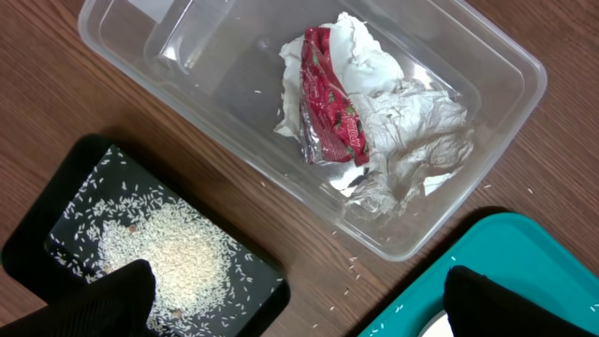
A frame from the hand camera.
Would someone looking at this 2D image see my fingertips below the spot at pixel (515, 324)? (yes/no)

no

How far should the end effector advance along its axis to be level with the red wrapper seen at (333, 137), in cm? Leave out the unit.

19.6

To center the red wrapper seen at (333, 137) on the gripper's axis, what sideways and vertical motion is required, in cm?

3.1 to the right, then 2.5 down

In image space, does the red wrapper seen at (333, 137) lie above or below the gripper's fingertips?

above

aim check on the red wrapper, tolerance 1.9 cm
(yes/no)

no

